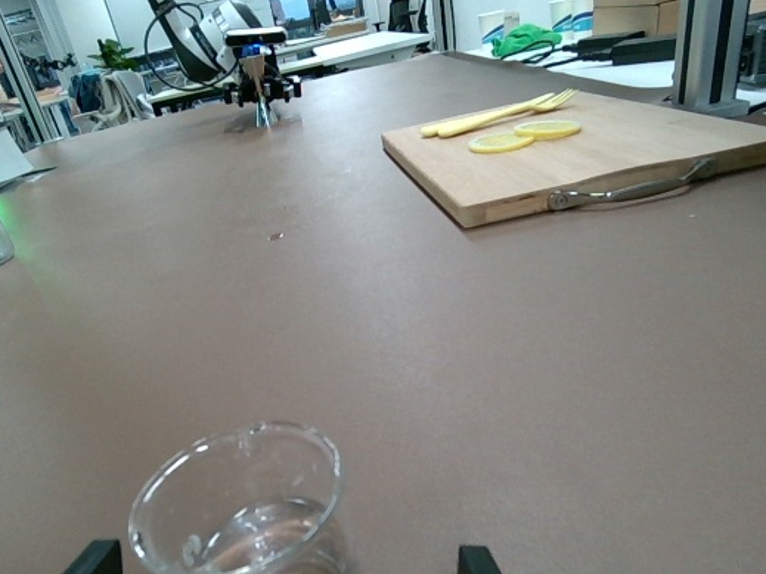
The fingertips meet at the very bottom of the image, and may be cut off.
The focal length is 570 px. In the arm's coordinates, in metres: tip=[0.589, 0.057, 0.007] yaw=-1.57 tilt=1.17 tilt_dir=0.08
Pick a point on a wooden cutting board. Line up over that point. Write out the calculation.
Wooden cutting board: pixel (629, 142)
Where the gripper would land: (295, 555)
Offset right in the picture ≈ 0.254 m
Offset up in the picture ≈ 0.349 m
Picture right, in the arm's axes = (cos(yaw), sin(yaw)) = (cos(-1.57), sin(-1.57)) = (0.001, -1.000)
Picture up, in the arm's axes = (-sin(yaw), cos(yaw)) = (1.000, 0.001)
Move = offset right × picture right + offset up × picture up = 0.254 × (0.001, -1.000) + 0.349 × (1.000, 0.001) = (0.349, -0.254) m
Goal = tip + move = (0.589, 0.057) + (0.349, -0.254) = (0.938, -0.197) m
Distance to move = √(0.349² + (-0.254)²) = 0.432 m
Lined up to begin with (within 0.02 m)? 0.432 ≥ 0.02, so no
